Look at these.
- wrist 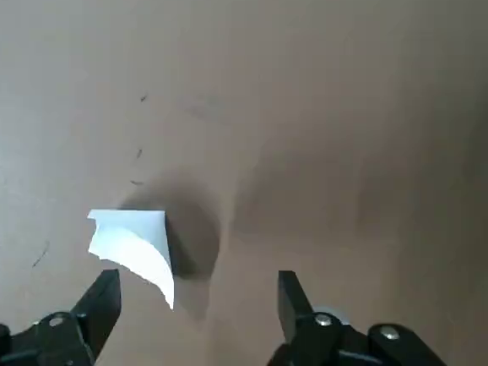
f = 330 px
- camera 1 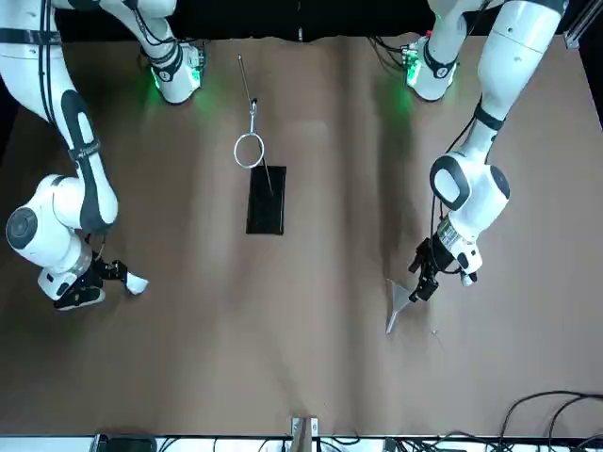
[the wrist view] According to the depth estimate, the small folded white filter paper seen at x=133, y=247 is 20 cm from the camera.
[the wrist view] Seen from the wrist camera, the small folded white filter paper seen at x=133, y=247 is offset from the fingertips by 4 cm to the left.
